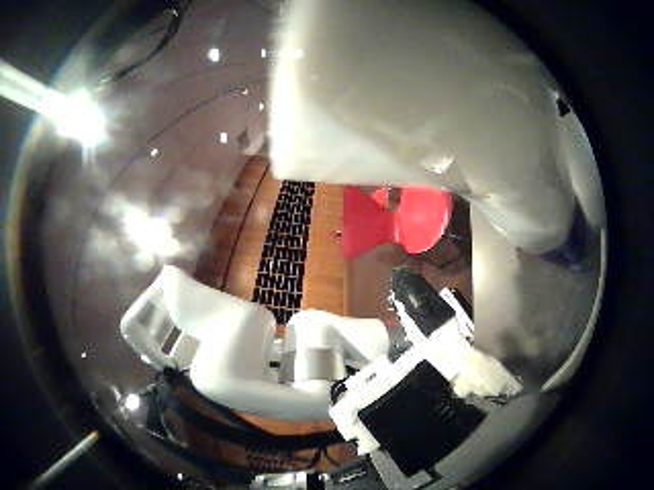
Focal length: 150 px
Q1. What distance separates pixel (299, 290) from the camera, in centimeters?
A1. 273.9

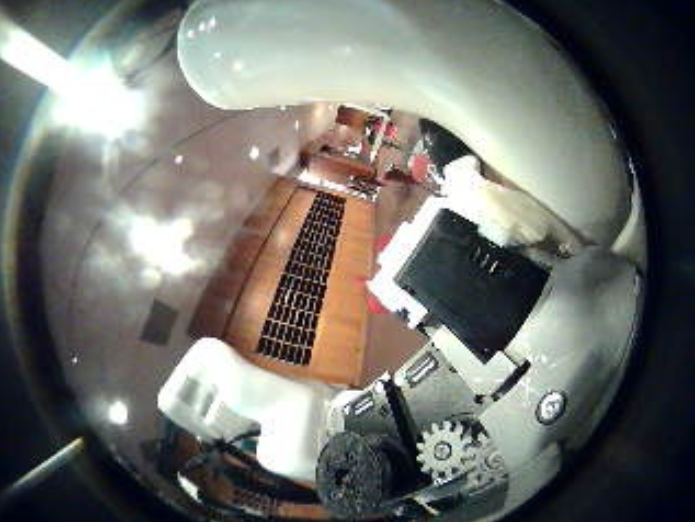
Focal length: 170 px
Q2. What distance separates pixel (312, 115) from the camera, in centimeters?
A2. 380.1

